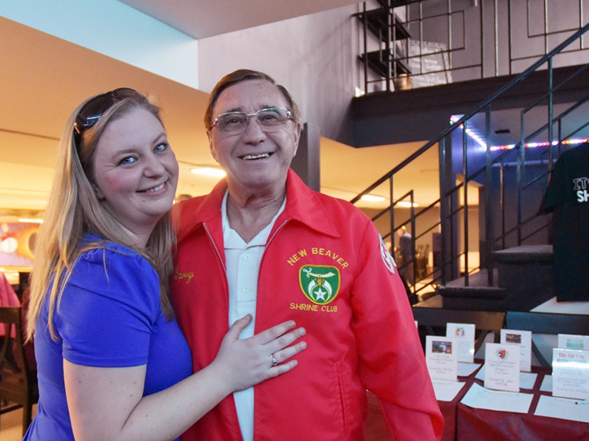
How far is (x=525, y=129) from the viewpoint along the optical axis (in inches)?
218

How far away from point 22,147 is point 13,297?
162cm

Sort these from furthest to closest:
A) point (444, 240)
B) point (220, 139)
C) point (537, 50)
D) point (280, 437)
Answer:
point (537, 50) → point (444, 240) → point (220, 139) → point (280, 437)

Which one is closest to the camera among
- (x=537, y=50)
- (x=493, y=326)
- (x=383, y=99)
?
(x=493, y=326)

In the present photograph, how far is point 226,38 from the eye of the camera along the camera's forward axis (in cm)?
364

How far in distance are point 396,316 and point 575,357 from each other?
1061 mm

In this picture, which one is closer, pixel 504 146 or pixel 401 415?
pixel 401 415

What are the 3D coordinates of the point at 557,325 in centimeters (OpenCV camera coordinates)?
(131, 52, 233)

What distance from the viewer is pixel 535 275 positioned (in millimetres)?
2944

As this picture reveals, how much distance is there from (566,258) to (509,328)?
1.99 ft

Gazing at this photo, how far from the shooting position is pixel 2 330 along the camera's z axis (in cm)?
450

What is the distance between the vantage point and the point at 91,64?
2.75 meters

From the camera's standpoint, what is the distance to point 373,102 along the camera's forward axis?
18.8ft

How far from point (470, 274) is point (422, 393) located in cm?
377

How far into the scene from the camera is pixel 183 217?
1.43 meters

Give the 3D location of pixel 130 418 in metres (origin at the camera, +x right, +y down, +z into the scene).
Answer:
(-0.33, 0.40, 0.97)

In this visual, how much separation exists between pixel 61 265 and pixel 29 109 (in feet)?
10.9

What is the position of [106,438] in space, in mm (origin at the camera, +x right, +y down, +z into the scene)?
(-372, 433, 948)

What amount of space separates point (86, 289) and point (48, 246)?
18 centimetres

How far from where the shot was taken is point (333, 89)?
548 cm

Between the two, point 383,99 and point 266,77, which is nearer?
point 266,77

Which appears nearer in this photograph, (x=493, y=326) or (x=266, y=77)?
(x=266, y=77)

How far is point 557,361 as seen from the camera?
182 cm
